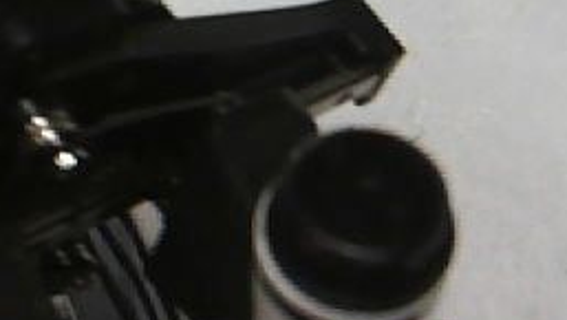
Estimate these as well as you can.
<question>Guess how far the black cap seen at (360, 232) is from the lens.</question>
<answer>roughly 8 centimetres</answer>
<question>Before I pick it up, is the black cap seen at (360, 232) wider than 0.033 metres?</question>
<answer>no</answer>
